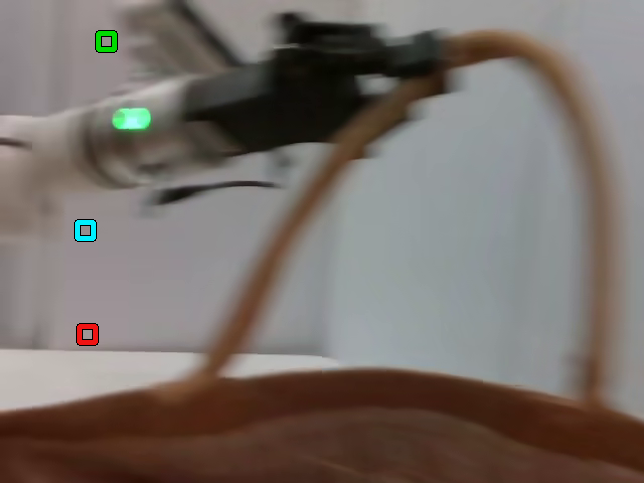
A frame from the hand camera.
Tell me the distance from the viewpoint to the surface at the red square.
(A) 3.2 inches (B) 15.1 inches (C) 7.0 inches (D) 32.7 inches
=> D
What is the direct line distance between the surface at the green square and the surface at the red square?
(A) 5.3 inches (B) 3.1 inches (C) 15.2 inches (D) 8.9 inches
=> C
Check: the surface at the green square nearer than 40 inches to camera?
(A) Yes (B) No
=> A
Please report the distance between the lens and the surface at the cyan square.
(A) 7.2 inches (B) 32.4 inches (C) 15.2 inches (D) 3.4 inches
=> B
